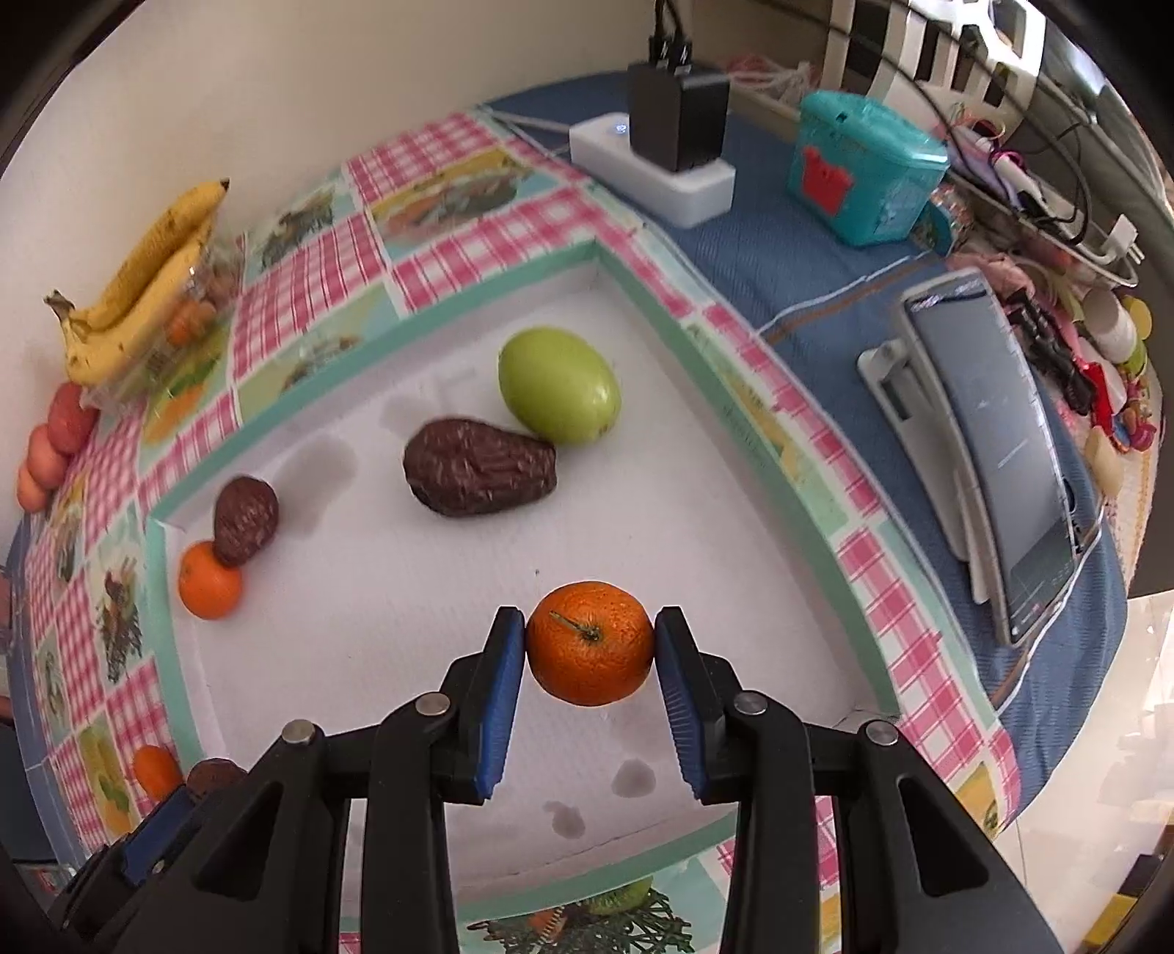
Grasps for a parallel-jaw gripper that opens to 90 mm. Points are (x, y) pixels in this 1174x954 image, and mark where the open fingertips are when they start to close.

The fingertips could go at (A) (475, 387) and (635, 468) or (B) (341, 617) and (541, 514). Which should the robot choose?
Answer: A

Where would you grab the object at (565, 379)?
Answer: [[474, 365], [550, 553]]

